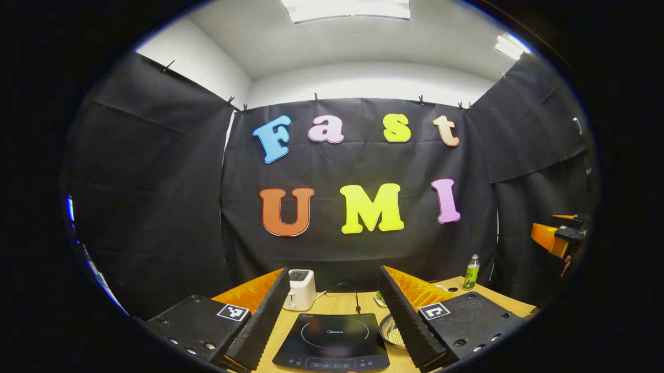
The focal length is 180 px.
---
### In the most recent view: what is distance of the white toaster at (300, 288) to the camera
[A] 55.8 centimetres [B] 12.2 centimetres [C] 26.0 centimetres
A

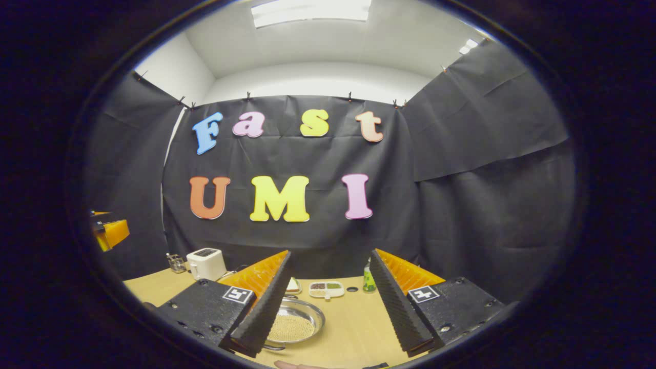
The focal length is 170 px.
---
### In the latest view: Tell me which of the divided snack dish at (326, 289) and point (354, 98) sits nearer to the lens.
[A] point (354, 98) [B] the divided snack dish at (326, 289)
B

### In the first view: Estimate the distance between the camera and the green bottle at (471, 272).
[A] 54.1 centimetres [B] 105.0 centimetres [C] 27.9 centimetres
A

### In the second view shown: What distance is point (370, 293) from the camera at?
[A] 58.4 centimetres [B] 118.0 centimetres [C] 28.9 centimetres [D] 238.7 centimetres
A

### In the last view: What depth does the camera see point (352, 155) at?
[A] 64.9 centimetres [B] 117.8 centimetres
B

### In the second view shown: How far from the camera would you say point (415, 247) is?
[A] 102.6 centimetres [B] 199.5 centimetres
A

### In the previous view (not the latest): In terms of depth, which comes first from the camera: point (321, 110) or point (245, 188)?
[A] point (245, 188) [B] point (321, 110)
A

